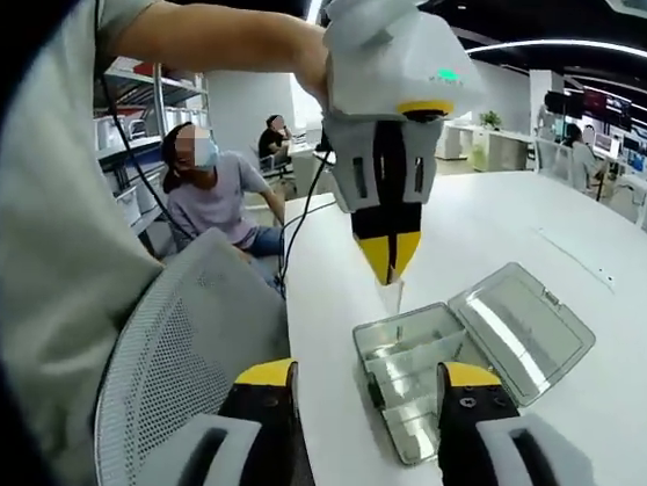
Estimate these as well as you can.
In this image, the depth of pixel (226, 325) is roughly 10.5 in.
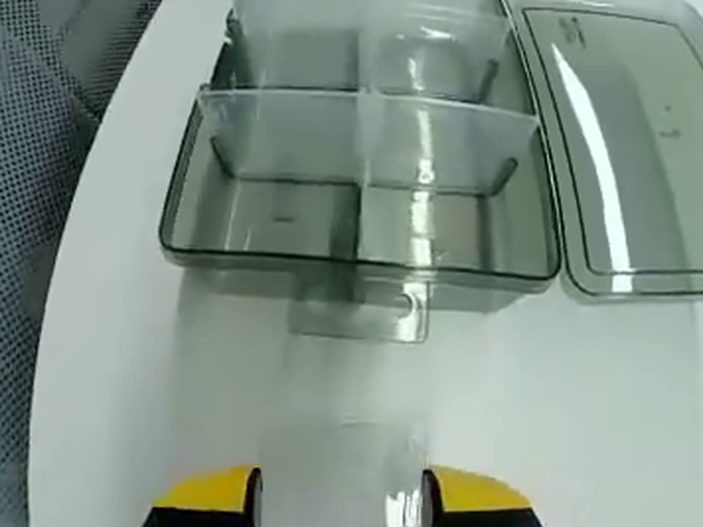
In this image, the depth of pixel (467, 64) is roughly 6.5 in.
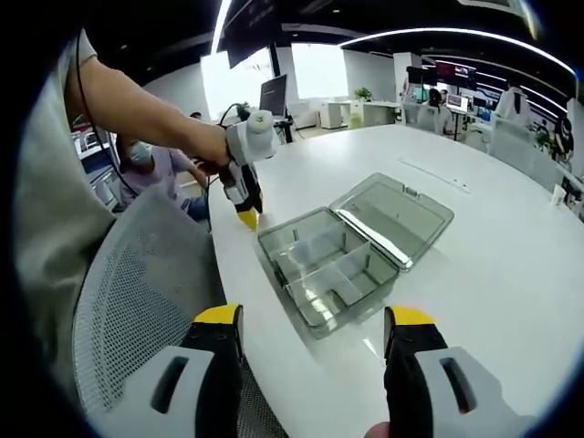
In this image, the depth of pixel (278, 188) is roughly 19.4 in.
